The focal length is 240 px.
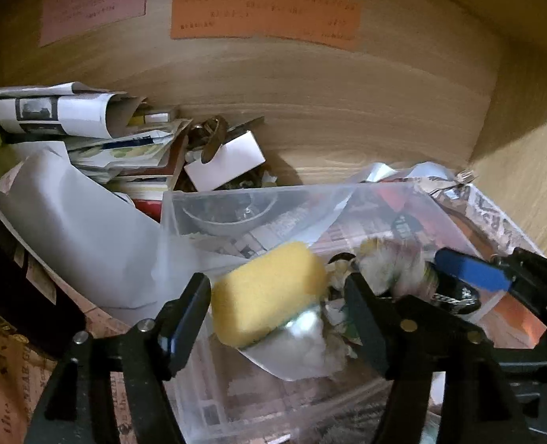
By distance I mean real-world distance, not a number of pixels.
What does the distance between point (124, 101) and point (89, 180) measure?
100 millimetres

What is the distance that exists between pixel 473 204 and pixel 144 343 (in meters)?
0.538

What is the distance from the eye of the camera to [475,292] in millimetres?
136

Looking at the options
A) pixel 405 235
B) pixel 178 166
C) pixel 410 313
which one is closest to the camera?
pixel 410 313

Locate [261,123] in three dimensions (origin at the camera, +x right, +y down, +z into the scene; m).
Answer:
(-0.015, -0.118, 0.275)

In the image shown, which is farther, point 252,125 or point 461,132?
point 461,132

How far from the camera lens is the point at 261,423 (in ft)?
0.413

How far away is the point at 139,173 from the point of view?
0.169m

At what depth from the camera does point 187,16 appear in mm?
170

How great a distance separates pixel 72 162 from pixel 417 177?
1.564 ft

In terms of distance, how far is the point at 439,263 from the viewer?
0.140 metres

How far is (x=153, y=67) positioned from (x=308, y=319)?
0.903 feet

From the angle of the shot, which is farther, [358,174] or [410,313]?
[358,174]

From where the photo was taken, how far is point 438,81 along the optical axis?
0.838 ft

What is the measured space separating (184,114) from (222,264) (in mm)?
173

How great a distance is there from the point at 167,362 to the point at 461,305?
0.191 metres

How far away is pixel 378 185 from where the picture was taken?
22.7 cm

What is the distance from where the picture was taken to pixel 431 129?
1.029ft

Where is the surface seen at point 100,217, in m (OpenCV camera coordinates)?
(-0.130, -0.003, 0.150)

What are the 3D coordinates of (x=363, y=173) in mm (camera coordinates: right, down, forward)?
(139, -74, 353)

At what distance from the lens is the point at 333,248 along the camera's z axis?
256mm

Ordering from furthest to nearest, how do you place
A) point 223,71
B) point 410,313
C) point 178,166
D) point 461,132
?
1. point 461,132
2. point 223,71
3. point 178,166
4. point 410,313

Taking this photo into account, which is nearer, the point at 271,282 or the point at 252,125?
the point at 271,282
